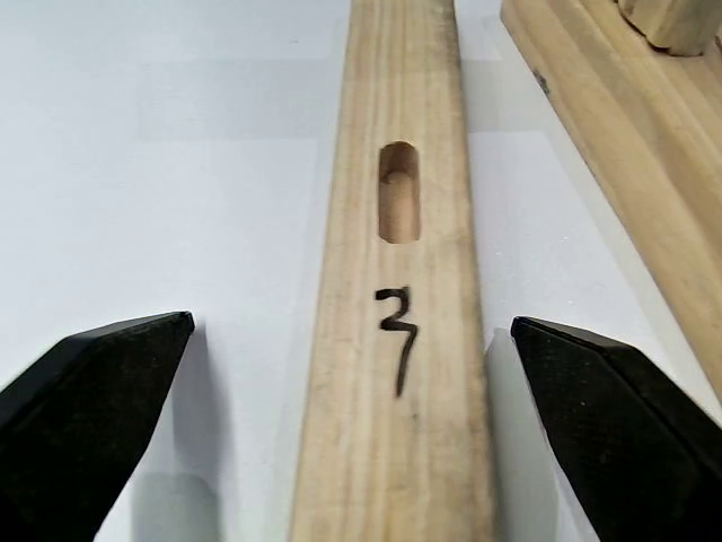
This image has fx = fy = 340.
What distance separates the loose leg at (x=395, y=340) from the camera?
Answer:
8.0 cm.
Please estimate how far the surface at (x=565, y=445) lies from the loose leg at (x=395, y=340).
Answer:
4.3 cm.
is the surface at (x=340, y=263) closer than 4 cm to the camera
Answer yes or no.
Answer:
No.
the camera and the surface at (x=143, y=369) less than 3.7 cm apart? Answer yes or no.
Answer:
No.
